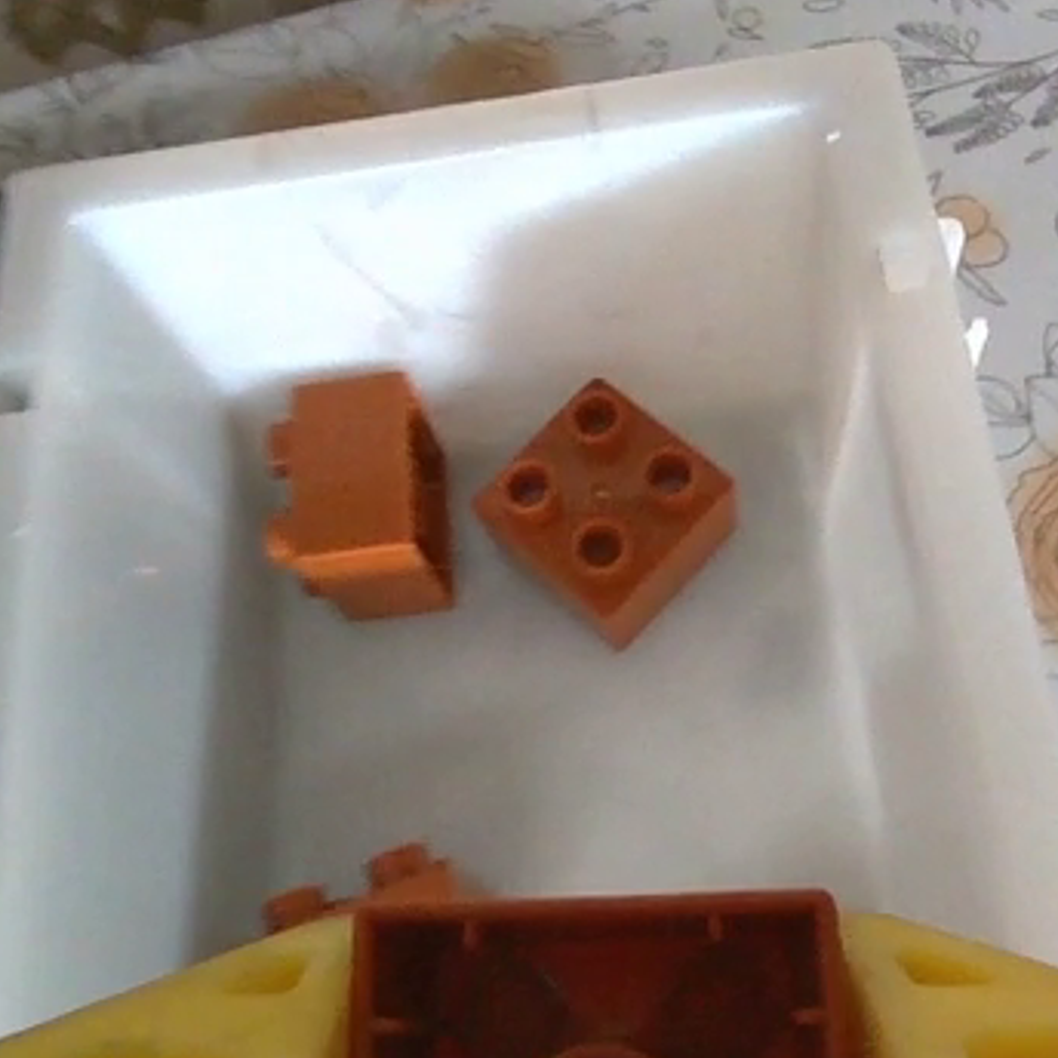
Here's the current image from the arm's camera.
Which way, left or right, should the white rectangular tray at (173,742) be dragged across the image to reach the small brown plastic brick at (604,505)?
[a] left
[b] right
Answer: b
Is the small brown plastic brick at (604,505) too wide to fit in the gripper, which opens to 4.9 cm?
[a] Yes
[b] No
Answer: b
The small brown plastic brick at (604,505) is the goal: which vertical direction on screen gets the white rectangular tray at (173,742) there?
[a] down
[b] up
Answer: b
